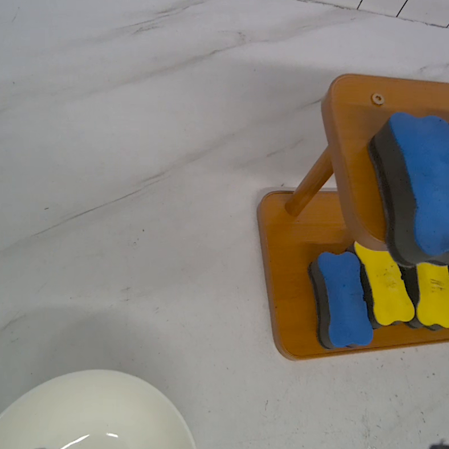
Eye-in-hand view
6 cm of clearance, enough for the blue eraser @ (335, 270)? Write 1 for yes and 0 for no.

1

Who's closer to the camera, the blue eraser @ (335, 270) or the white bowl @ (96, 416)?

white bowl

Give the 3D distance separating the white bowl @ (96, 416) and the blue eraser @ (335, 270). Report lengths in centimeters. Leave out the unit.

19.7

